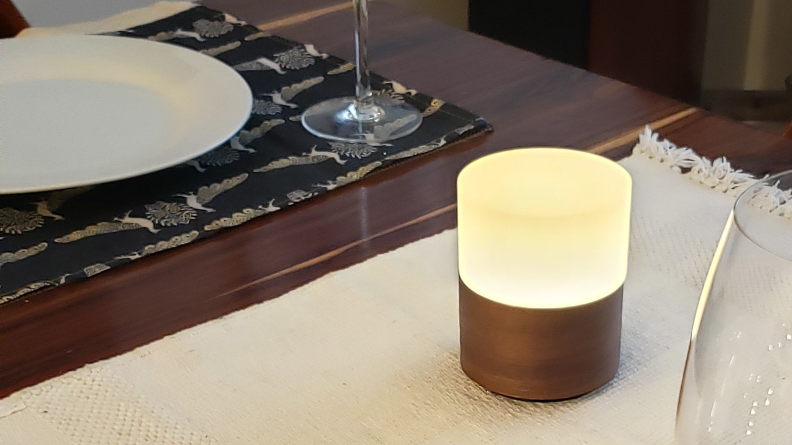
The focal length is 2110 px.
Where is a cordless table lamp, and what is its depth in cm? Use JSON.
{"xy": [541, 271], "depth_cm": 86.5}
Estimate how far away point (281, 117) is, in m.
1.171
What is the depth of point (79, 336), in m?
0.940
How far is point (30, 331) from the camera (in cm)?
94.3
